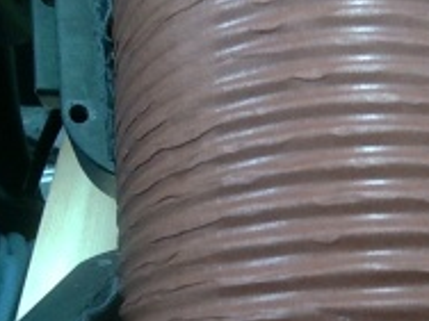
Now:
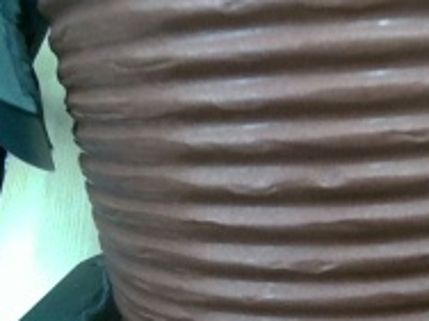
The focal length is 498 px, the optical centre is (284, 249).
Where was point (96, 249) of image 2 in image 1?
hidden
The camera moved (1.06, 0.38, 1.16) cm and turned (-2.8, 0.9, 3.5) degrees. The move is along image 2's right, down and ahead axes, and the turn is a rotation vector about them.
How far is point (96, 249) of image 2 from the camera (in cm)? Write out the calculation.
Match in image 1: hidden, so can't triangulate
Depth ≈ 24.4 cm
